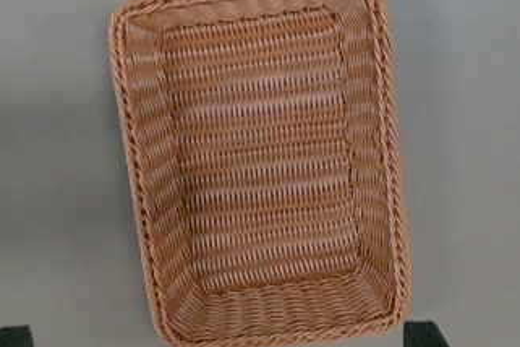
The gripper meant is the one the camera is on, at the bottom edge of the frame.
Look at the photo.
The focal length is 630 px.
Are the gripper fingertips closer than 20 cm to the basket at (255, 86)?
No.

